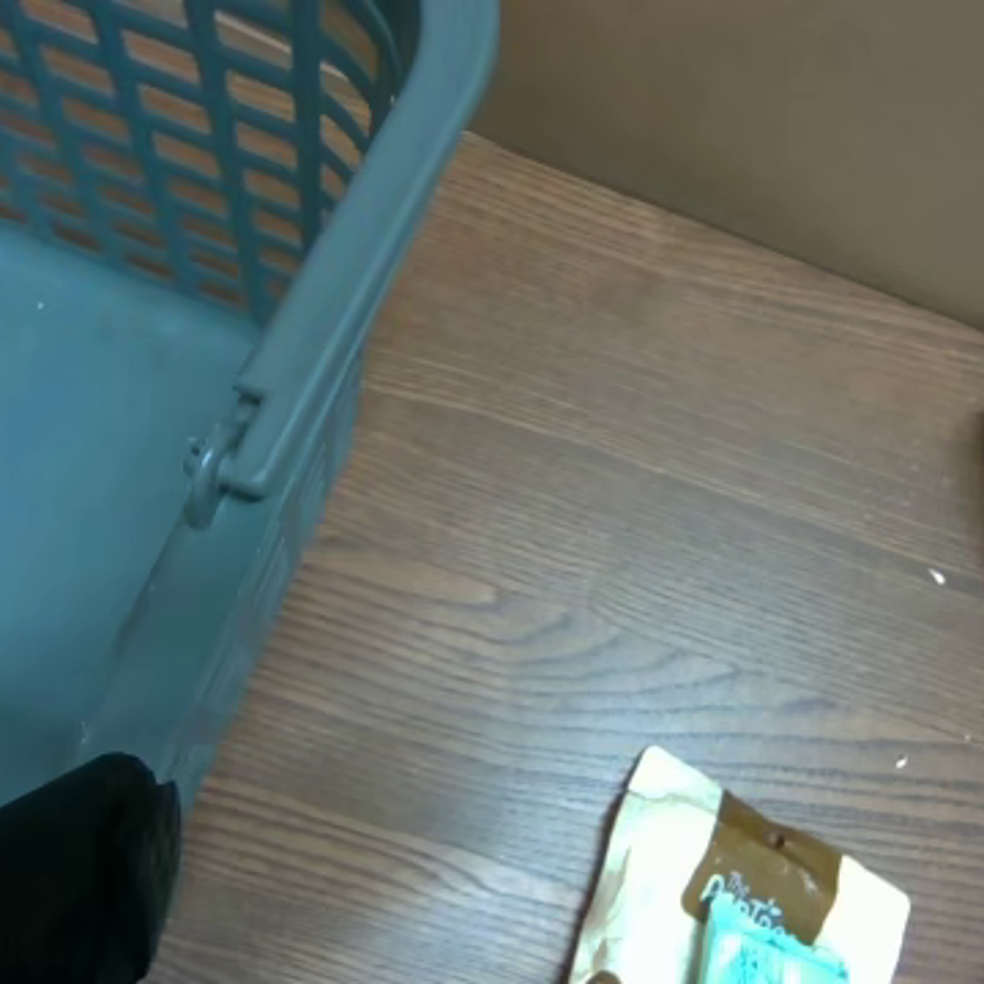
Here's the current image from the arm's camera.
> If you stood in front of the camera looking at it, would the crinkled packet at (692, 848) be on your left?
yes
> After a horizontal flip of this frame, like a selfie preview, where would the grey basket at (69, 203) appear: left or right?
right
